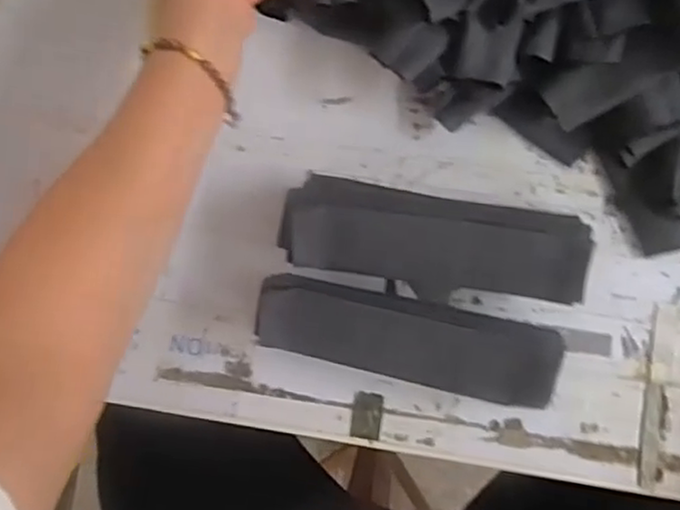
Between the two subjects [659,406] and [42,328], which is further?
[659,406]

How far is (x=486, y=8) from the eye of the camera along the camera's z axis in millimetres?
461

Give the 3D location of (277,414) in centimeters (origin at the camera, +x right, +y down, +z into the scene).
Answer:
(-4.6, 11.5, 51.2)

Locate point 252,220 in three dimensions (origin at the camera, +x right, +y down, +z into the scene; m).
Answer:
(-0.066, -0.026, 0.533)

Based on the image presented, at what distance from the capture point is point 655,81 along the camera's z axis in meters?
0.459

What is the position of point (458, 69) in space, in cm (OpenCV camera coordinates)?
(7.8, -12.3, 47.4)

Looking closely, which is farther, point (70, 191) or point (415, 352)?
point (415, 352)

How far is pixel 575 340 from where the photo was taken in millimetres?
505

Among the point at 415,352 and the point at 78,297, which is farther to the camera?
the point at 415,352

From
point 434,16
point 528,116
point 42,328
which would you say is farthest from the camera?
point 528,116

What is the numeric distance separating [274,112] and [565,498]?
0.401 meters

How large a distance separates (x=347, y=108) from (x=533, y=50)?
0.451 feet

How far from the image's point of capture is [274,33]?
55.8cm

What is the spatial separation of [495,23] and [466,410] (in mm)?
260

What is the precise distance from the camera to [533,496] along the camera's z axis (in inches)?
24.41

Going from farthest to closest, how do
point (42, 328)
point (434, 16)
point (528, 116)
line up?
point (528, 116) → point (434, 16) → point (42, 328)

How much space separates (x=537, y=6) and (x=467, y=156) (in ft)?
0.384

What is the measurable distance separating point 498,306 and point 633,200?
11.8 centimetres

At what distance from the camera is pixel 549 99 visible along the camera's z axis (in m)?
0.486

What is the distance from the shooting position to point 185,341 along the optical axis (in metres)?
0.522

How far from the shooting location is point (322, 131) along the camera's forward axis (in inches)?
21.11

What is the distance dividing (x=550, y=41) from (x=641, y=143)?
9.0cm

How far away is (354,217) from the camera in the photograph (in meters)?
0.477
